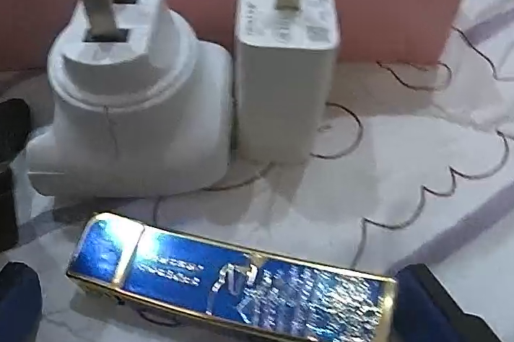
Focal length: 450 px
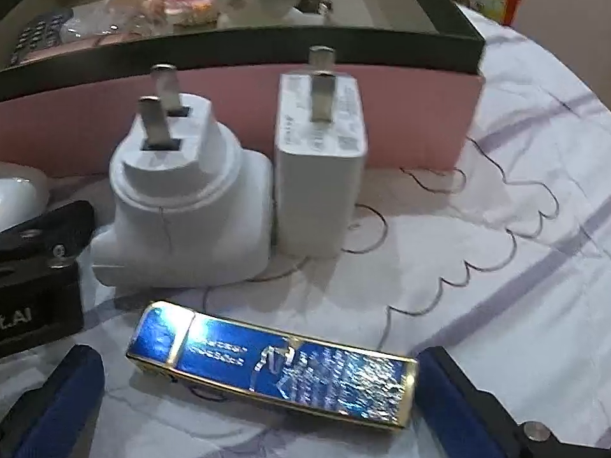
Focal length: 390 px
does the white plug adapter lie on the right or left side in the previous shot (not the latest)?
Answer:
Left
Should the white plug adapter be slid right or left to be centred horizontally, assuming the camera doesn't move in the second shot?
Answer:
Right
